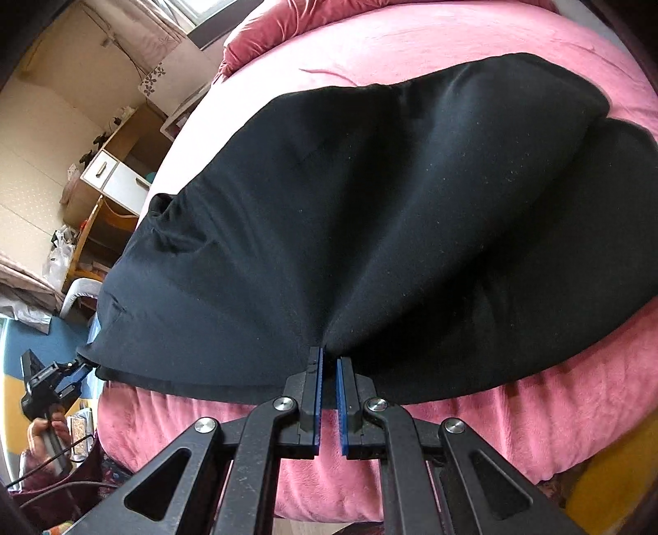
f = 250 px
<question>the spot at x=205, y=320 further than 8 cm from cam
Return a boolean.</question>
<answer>True</answer>
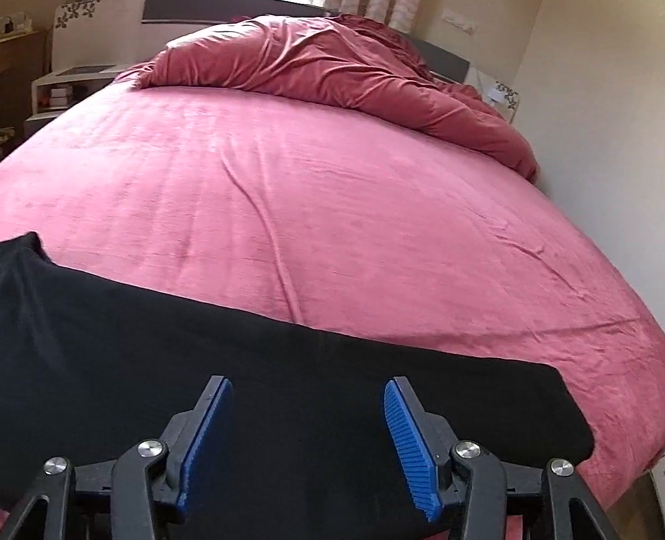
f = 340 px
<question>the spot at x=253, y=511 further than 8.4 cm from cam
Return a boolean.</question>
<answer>True</answer>
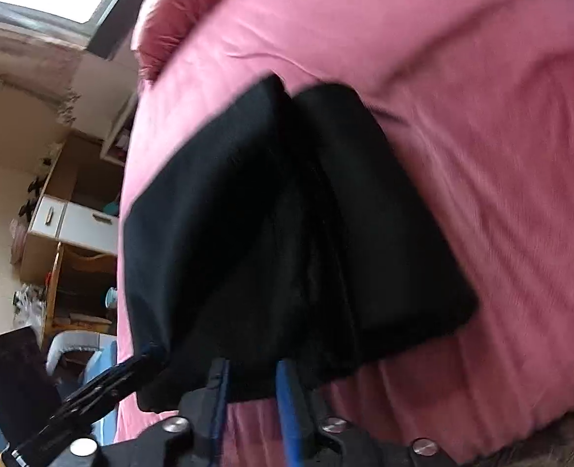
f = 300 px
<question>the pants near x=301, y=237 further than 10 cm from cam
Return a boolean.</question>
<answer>True</answer>
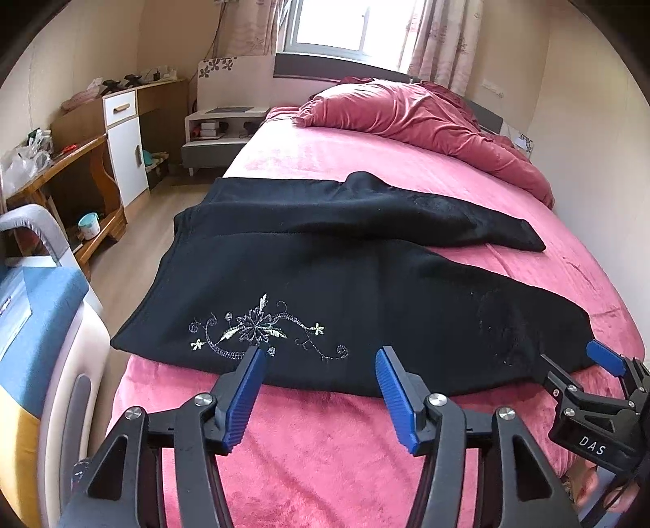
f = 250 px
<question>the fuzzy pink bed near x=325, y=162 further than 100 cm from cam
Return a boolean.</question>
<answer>False</answer>
